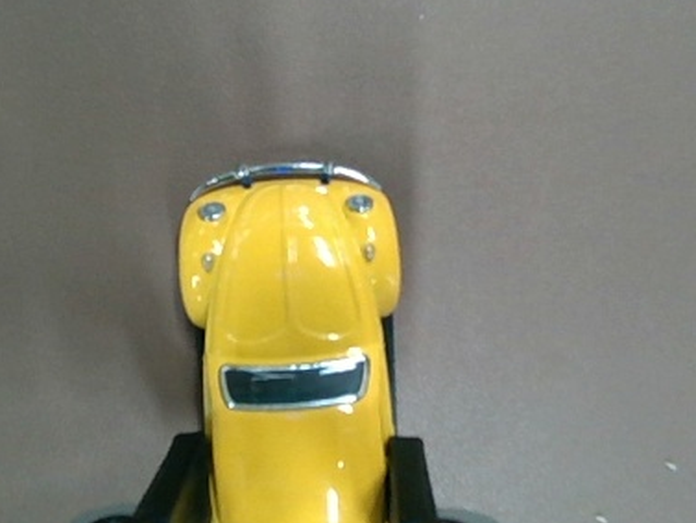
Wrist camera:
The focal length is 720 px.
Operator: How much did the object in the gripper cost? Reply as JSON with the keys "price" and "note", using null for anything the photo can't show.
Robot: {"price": null, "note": "The price can't be told from the photo."}
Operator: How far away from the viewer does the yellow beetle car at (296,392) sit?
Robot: 13.6 centimeters
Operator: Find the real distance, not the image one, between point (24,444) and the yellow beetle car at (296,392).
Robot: 7.4 centimeters
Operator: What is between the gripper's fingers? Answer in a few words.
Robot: A yellow toy car
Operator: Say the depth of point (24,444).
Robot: 16.7 centimeters
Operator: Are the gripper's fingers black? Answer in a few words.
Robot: Yes, they are black.
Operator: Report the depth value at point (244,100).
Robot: 15.6 centimeters
